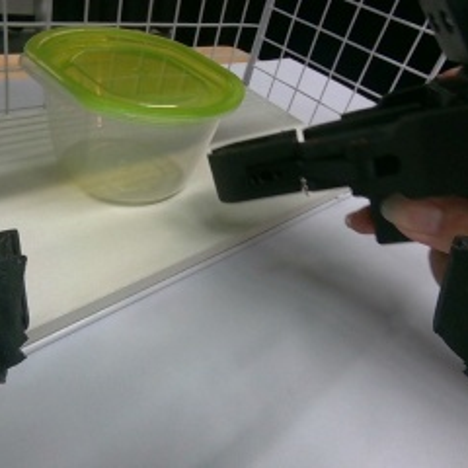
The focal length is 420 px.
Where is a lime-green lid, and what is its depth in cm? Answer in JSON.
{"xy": [137, 77], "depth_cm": 23.8}
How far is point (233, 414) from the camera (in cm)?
16.7
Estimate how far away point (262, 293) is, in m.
0.22
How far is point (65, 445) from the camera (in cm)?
14.4
